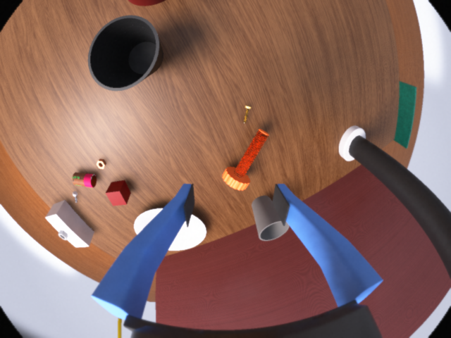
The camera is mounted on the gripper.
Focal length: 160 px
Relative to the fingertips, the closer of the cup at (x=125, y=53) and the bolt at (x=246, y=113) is the bolt.
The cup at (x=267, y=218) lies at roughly 0.30 m from the camera.
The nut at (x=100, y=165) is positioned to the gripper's left.
